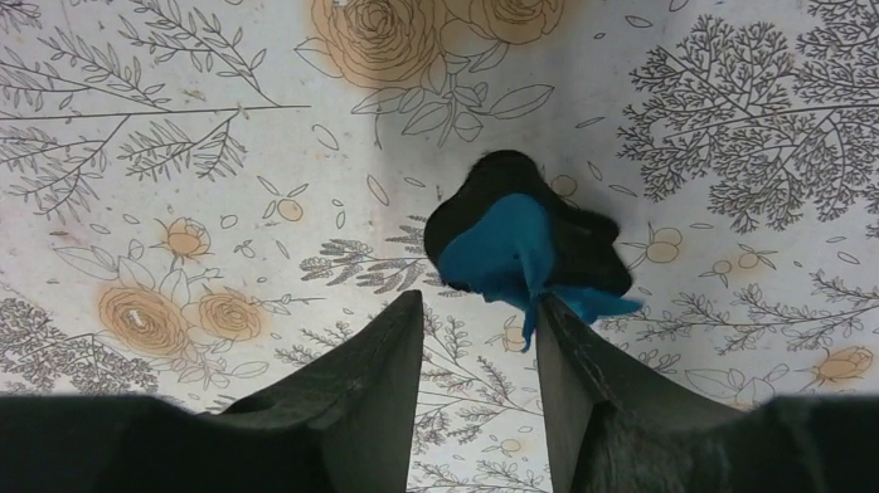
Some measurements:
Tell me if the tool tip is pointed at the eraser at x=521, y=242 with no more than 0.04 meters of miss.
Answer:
Yes
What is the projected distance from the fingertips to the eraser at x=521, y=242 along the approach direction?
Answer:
Roughly 0.3 inches.
